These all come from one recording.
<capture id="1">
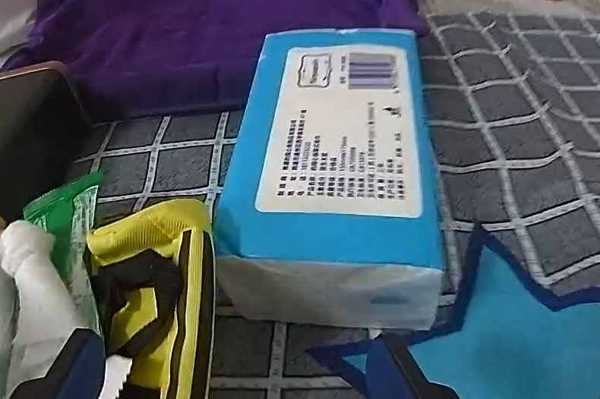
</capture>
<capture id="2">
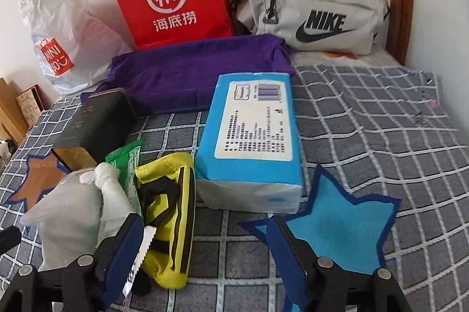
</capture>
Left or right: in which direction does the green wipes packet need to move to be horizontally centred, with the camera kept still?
Right.
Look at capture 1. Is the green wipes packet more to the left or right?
Left.
